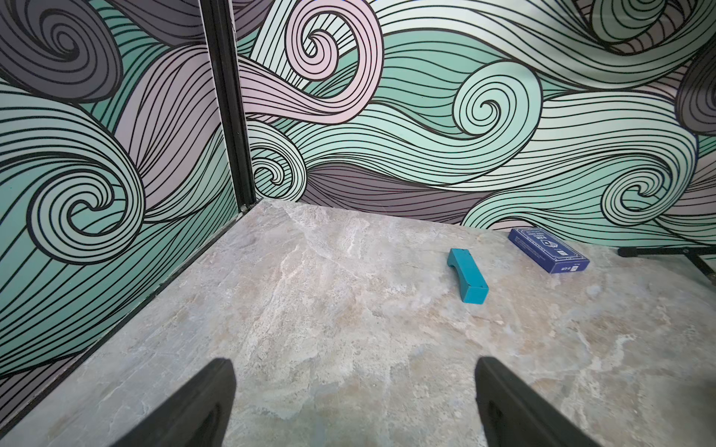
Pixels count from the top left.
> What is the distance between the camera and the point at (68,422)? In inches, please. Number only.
7.3
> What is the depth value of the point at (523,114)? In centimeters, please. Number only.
40.8
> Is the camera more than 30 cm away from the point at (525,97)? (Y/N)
Y.
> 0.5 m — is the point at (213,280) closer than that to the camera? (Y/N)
Y.
